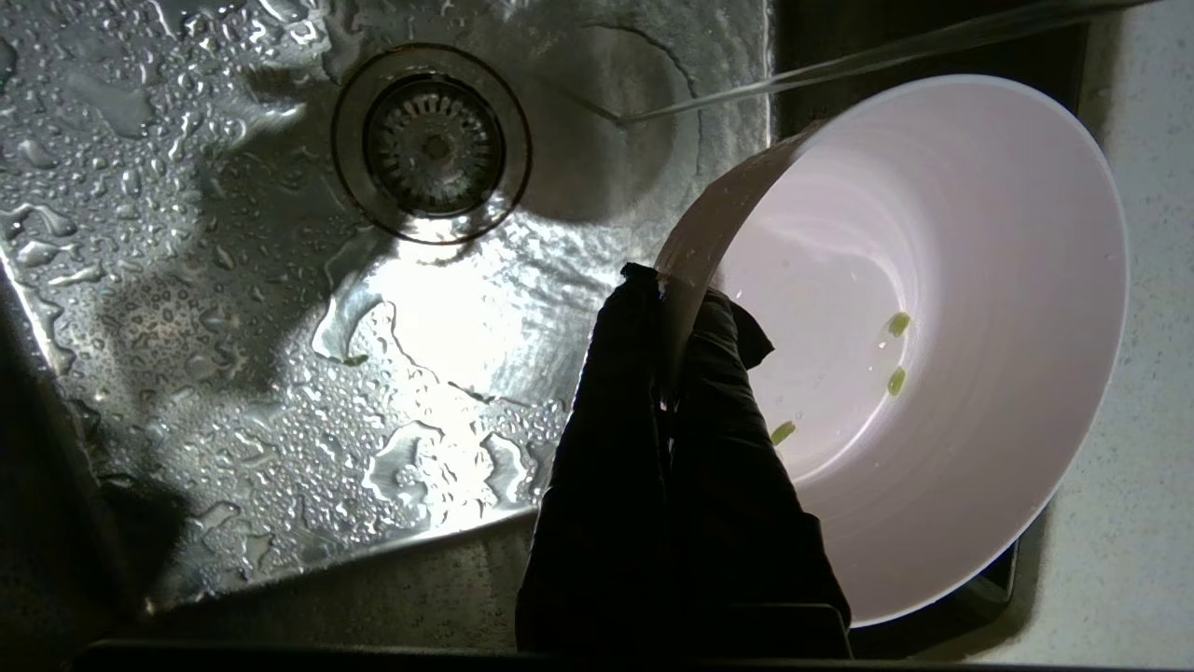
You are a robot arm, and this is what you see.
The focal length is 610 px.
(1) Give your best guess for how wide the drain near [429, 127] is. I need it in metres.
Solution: About 0.115 metres across.
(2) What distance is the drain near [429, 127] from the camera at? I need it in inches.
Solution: Its depth is about 14.4 inches.
